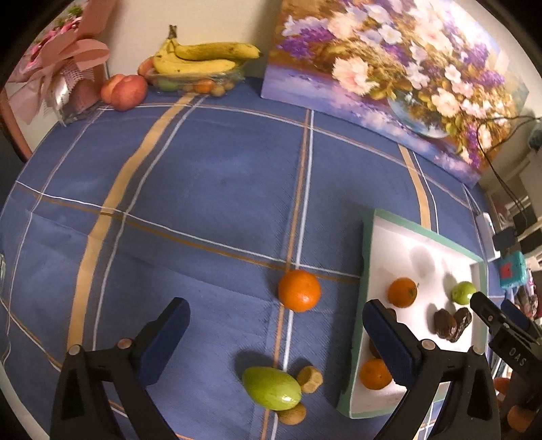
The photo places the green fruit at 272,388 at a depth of thirteen centimetres.
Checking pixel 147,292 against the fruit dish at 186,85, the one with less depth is pixel 147,292.
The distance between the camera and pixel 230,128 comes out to twenty-seven centimetres.
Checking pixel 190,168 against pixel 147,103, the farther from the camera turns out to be pixel 147,103.
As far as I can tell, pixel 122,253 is seventeen centimetres from the camera.
